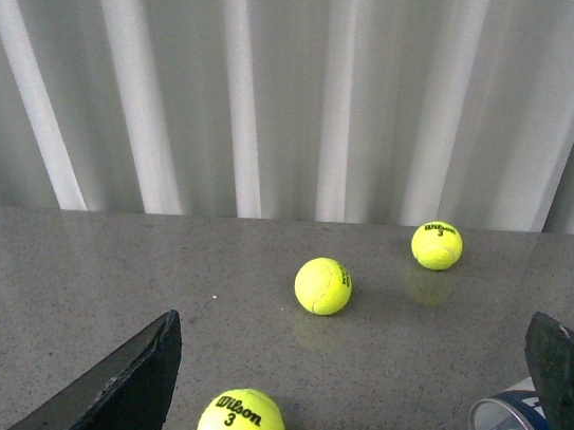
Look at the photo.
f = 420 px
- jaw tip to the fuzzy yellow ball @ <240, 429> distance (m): 0.241
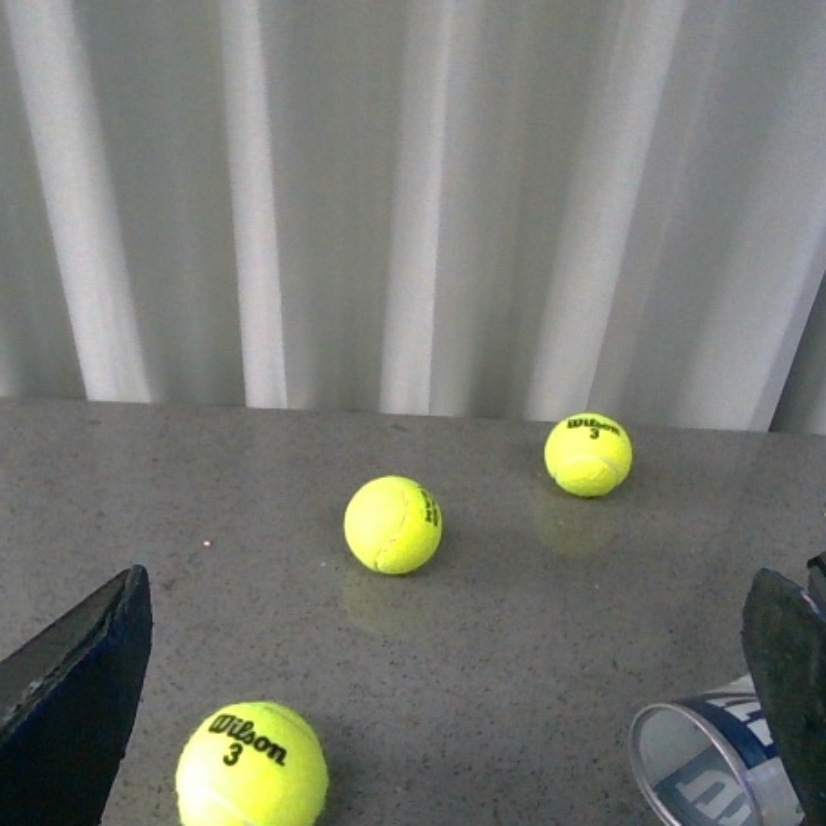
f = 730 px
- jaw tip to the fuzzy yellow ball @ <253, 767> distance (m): 0.241
